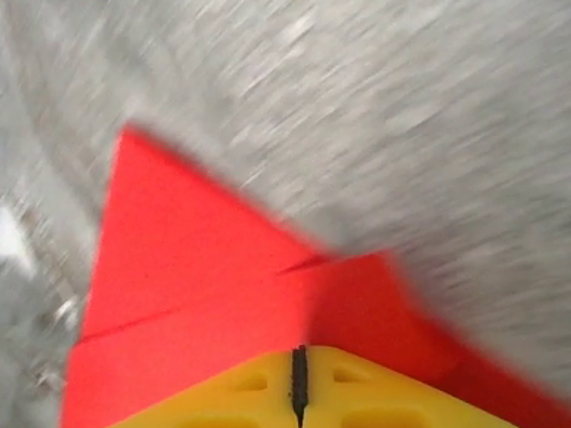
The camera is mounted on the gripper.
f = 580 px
What's the depth to point <374, 43> in cm? Reply in plain English.
=> Point <374, 43> appears at a camera distance of 7.9 cm.
Depth of point <64, 234> from the viewer in cm? Reply in plain English.
=> The distance between the camera and point <64, 234> comes out to 13.5 cm.
Depth to point <189, 182>, please. Give it in cm. Reply in plain English.
=> Point <189, 182> lies at roughly 10.7 cm from the camera.
Could you estimate how far point <221, 273> is from the camera in cm? Reply in plain English.
=> Relative to the camera, point <221, 273> sits at a depth of 10.7 cm.
Point <221, 273> to point <374, 43>, how far in cm? Reply in plain English.
=> Straight-line distance, point <221, 273> to point <374, 43>: 5.0 cm.
